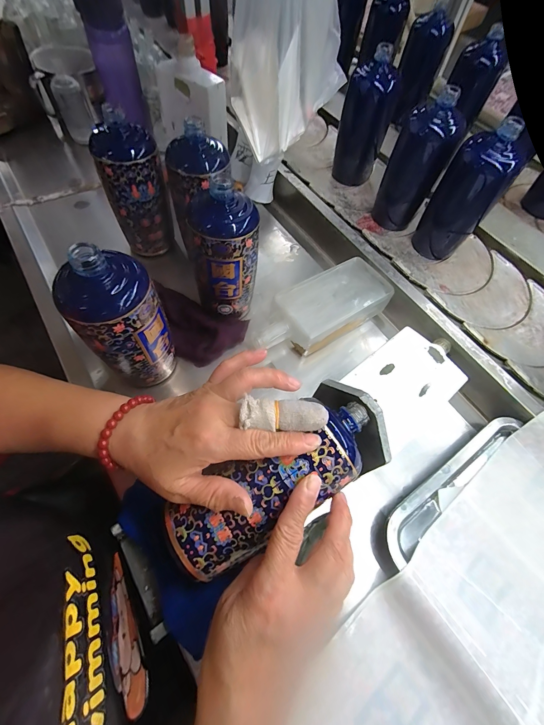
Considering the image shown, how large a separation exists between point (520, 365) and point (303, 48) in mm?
504

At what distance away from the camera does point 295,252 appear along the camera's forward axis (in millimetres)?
546

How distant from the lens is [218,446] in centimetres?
21.4

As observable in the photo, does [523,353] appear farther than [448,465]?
Yes

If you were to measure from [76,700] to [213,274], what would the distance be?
36.2cm

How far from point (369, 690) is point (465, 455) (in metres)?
0.25

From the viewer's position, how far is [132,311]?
10.57 inches

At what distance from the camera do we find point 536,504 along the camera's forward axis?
1.197 feet

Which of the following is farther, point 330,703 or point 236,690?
point 330,703

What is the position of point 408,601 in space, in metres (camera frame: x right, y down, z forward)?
(0.132, 0.232, 0.295)

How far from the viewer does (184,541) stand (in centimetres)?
22.8

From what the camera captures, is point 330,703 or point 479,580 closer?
point 330,703

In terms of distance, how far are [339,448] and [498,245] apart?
539mm

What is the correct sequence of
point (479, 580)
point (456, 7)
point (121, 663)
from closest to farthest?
point (121, 663) → point (479, 580) → point (456, 7)

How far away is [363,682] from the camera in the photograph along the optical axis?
276 millimetres

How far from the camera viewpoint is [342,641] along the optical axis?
28.9 centimetres

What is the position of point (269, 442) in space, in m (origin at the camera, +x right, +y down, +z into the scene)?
(-0.001, 0.058, 0.221)

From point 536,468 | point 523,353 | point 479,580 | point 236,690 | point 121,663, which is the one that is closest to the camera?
point 236,690

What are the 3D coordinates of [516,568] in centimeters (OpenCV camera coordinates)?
(26.3, 22.2, 32.8)

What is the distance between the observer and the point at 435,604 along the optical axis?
29.0 centimetres

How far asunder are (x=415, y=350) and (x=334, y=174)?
422 millimetres

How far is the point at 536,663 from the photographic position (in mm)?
288

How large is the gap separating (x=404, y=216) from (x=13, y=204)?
2.242 ft
